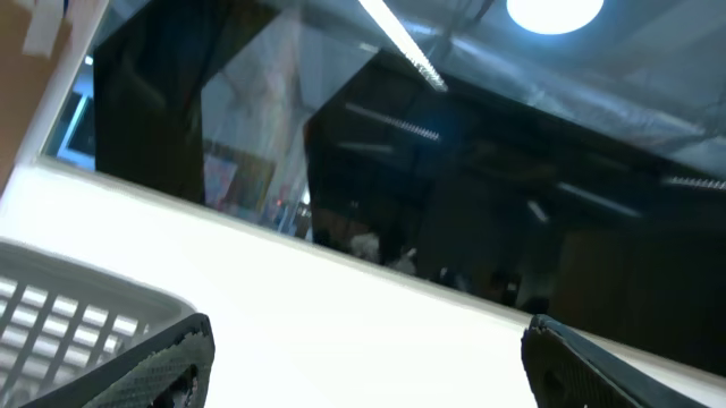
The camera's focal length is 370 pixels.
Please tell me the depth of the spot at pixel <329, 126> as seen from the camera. 27.5 inches
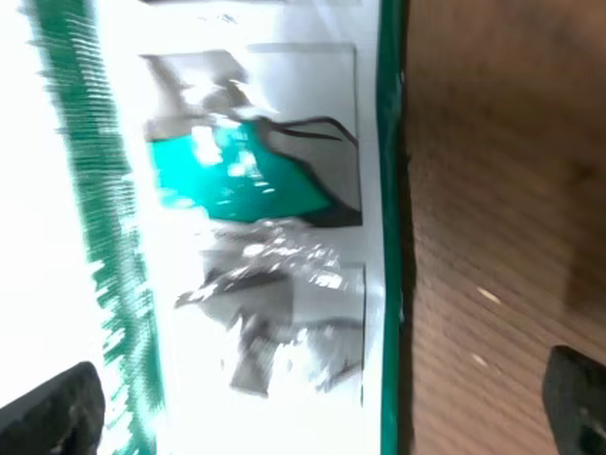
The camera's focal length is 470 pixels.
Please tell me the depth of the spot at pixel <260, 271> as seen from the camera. 4.6 inches
